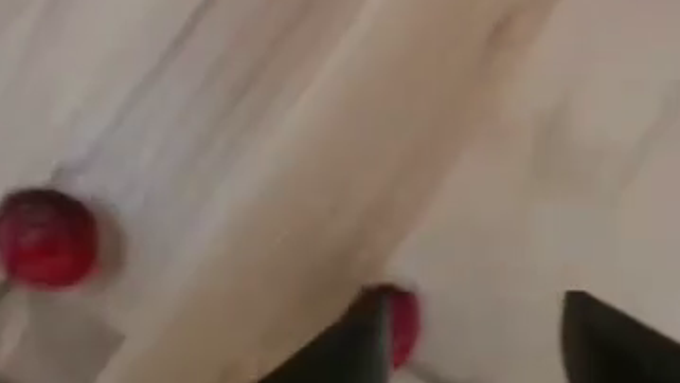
the small red cherry near (44, 224) L/R: left
range to the small red cherry near (44, 224) (m): 0.13
